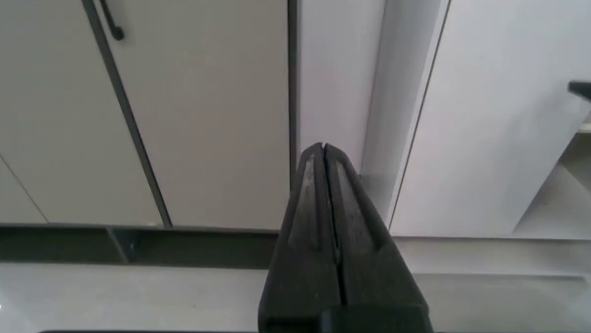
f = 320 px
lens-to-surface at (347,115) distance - 761 mm
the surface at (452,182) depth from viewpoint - 556 mm
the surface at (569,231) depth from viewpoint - 675 mm
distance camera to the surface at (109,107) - 492 mm
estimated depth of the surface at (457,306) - 688 mm
